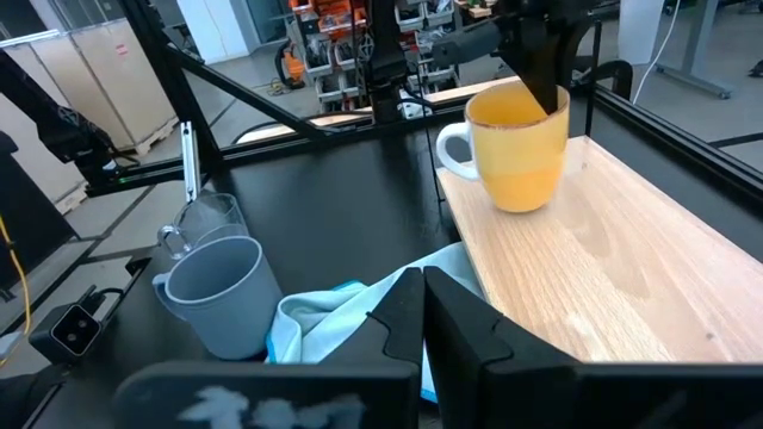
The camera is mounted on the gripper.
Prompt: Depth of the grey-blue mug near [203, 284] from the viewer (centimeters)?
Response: It's roughly 36.6 cm from the lens.

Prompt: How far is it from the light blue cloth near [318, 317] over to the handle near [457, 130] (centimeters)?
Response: ~22.3 cm

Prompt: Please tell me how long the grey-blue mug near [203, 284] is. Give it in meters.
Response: close to 0.112 m

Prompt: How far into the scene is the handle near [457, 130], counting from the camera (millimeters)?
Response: The camera is 377 mm from the handle near [457, 130].

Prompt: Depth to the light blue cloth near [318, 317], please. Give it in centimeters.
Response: About 35.9 cm from the camera.

